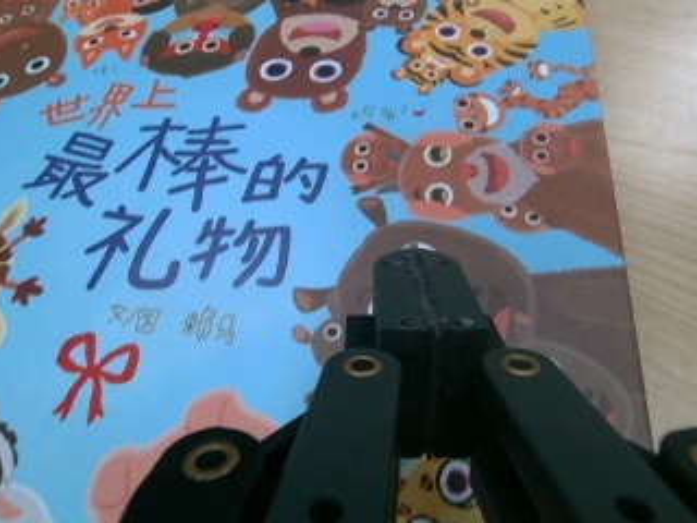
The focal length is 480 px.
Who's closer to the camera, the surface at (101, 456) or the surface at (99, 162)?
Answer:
surface at (101, 456)
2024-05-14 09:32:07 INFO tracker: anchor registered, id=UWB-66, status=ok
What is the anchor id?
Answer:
UWB-66
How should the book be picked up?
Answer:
Grip it gently by an edge so that the cover isn't bent or scratched.
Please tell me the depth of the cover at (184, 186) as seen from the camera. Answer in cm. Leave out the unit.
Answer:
15.0
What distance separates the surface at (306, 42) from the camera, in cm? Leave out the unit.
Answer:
17.6
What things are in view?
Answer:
A picture book, a wooden surface and a black gripper.
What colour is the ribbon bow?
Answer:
The ribbon bow is red.
